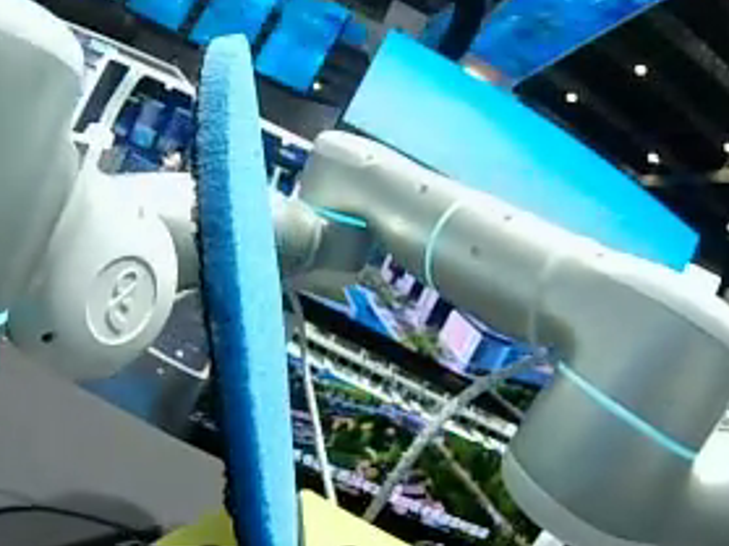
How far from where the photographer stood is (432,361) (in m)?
2.527

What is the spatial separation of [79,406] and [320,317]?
65.14 inches

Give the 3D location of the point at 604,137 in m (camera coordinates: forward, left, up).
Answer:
(6.991, -3.345, 1.874)

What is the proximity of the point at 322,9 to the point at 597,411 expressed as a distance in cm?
693.3

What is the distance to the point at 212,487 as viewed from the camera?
2.865 feet

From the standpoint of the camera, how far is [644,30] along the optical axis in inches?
196.40

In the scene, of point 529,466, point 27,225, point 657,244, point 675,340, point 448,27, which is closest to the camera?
point 27,225

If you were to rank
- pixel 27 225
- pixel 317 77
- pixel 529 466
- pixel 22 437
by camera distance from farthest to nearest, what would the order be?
1. pixel 317 77
2. pixel 22 437
3. pixel 529 466
4. pixel 27 225

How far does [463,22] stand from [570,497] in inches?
242.72

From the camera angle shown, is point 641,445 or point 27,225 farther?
point 641,445

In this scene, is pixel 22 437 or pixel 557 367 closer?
pixel 557 367

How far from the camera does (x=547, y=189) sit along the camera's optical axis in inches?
91.66

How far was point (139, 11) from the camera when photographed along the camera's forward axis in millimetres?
5779

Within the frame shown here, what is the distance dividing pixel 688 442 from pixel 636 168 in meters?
7.904

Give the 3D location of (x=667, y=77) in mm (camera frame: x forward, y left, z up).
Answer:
(5422, -3542, 2256)

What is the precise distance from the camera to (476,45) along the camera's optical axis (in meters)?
5.747

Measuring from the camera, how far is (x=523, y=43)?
5.476 meters

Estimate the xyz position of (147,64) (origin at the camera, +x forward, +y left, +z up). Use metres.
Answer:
(5.971, 2.552, 2.554)

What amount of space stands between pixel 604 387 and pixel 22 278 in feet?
1.009

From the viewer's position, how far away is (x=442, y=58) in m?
2.218

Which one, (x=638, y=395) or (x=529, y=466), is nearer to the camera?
(x=638, y=395)

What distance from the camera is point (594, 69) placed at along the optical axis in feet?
19.671

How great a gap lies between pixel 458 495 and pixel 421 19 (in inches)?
229.98
